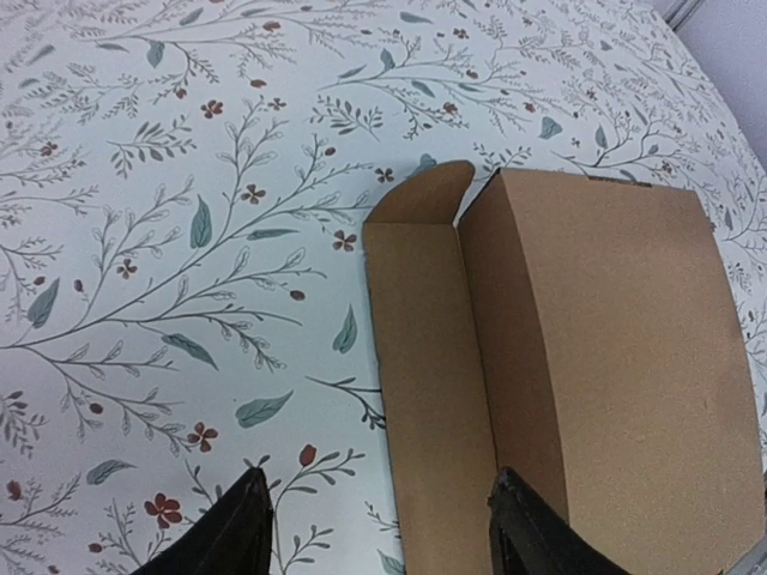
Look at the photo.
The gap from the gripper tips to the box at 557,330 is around 117mm.
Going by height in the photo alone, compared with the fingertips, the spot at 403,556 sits lower.
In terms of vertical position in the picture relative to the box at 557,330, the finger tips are further down.
